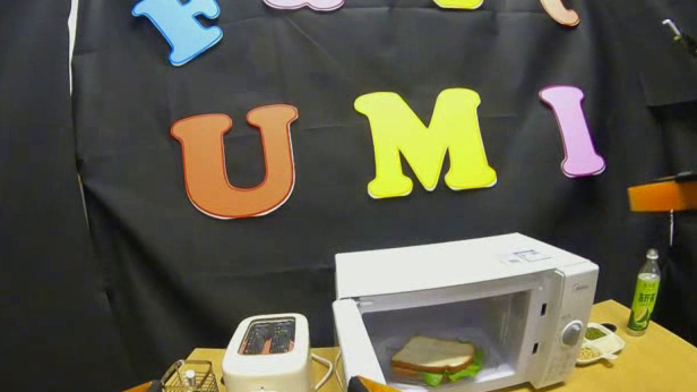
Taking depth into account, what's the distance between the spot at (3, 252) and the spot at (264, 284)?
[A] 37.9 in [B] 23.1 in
B
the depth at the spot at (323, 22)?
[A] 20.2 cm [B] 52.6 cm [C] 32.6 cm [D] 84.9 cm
D
